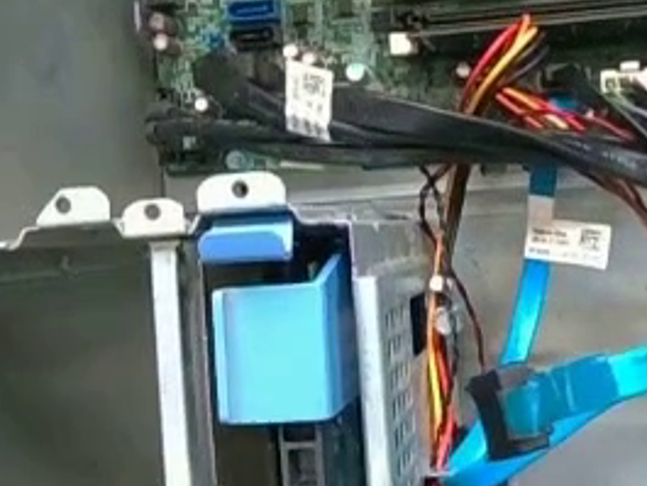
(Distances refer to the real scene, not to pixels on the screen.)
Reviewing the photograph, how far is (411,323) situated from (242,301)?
0.063 m

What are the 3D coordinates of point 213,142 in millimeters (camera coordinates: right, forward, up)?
(-31, 284, 29)

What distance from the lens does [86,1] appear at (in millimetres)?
300

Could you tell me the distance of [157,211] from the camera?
7.57 inches

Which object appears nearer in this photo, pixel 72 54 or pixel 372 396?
pixel 372 396

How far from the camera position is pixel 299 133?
263mm

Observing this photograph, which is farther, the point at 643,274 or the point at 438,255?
the point at 643,274

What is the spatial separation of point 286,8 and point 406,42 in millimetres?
52

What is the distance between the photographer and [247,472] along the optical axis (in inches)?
7.67

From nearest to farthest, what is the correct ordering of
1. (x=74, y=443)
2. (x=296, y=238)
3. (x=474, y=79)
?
(x=296, y=238)
(x=474, y=79)
(x=74, y=443)

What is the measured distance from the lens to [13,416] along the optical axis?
25.7 centimetres

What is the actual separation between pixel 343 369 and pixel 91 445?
12.4cm

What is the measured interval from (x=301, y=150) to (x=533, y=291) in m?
0.077

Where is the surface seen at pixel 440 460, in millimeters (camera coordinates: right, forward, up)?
(31, 254, -57)

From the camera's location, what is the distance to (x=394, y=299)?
0.702 feet

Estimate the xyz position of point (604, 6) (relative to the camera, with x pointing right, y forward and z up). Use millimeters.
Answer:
(89, 296, 75)

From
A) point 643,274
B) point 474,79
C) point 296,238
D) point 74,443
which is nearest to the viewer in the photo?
point 296,238

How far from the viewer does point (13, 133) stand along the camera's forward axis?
0.256 meters

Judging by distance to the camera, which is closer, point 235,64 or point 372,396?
point 372,396

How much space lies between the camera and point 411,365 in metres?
0.235

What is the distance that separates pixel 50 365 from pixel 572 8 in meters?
0.186

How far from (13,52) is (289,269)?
111mm

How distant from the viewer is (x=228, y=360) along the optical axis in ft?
0.622
